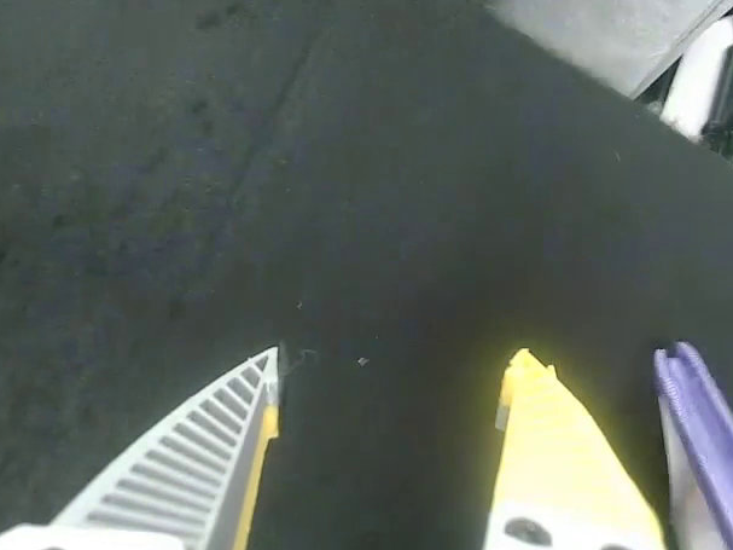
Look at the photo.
Operator: What distance is the surface at (4,252) from the camera at? Tell me briefly.
Robot: Somewhere near 241mm.
Operator: How far is the surface at (111,296) from me, looking through this camera? Tell me briefly.
Robot: Depth: 248mm.
Operator: Can you tell how far the surface at (133,175) is from the camera? Tell me briefly.
Robot: The camera is 253mm from the surface at (133,175).
Operator: Q: distance between the surface at (58,235) and the surface at (111,296)? Tell me briefly.
Robot: About 37mm, straight-line.
